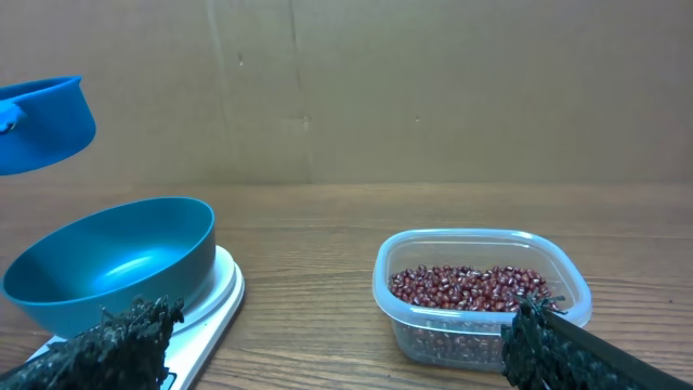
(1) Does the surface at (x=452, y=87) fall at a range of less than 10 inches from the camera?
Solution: No.
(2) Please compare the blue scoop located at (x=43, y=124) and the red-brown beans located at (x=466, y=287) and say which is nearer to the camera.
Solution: The blue scoop.
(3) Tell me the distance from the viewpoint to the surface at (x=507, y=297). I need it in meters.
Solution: 0.295 meters.
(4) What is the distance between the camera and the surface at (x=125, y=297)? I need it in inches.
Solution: 10.0 inches.
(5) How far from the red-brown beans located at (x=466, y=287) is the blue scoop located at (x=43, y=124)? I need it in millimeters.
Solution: 335 millimeters.
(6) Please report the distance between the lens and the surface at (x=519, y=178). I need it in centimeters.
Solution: 58.9 centimeters.
